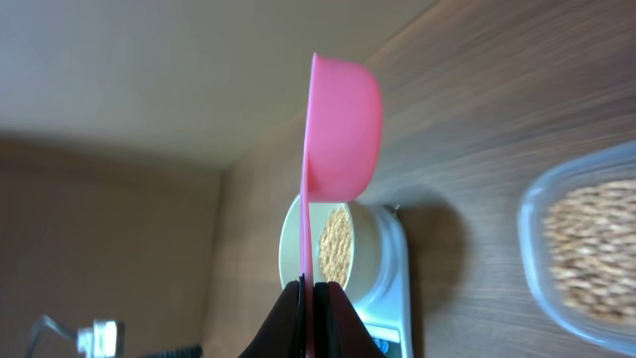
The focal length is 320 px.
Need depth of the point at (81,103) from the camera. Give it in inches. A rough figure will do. 29 in
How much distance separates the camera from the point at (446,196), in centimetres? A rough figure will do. 37 cm
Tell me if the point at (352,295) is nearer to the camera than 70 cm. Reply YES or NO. YES
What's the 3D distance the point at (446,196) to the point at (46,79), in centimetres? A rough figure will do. 78 cm
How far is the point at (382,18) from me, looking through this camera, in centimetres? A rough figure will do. 48 cm
